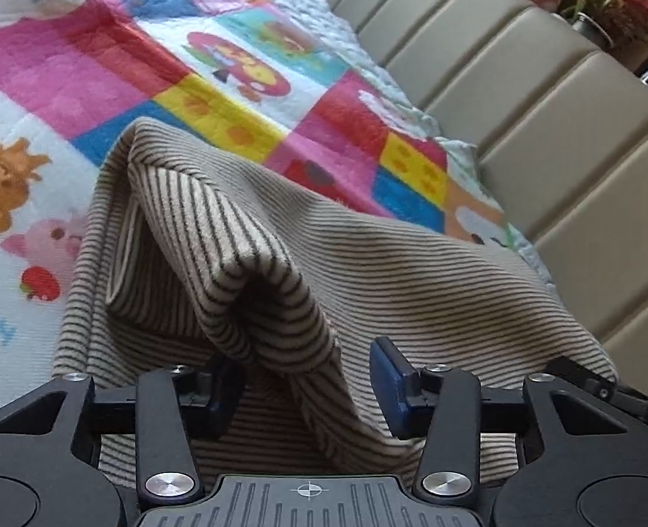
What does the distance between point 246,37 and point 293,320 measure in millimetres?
569

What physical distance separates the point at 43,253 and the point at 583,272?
63.7 centimetres

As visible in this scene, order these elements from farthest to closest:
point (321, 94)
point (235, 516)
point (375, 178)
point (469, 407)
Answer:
point (321, 94) > point (375, 178) > point (469, 407) > point (235, 516)

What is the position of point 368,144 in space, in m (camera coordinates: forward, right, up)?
(0.529, 0.052, 0.137)

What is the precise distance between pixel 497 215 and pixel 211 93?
0.423m

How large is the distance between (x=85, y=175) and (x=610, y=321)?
2.027ft

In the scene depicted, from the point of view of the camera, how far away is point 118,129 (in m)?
0.273

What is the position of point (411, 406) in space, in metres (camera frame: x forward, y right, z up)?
(0.101, 0.020, -0.032)

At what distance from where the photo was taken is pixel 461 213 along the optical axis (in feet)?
1.834

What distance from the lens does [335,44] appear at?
34.16 inches

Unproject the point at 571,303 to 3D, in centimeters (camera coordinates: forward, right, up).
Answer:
(59.4, 34.6, -6.0)

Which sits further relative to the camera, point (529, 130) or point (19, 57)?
point (529, 130)

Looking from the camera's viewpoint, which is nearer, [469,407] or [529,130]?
[469,407]

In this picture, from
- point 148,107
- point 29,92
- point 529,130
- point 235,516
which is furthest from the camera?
point 529,130

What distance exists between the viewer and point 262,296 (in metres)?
0.118

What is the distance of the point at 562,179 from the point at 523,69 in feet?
0.753

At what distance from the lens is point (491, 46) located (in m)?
0.788

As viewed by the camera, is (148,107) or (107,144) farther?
(148,107)

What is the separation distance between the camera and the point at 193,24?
492 millimetres

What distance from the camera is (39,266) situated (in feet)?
0.581

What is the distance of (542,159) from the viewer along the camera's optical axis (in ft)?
2.208

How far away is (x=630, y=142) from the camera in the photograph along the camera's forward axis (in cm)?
56.5

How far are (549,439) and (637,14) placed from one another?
1.043m
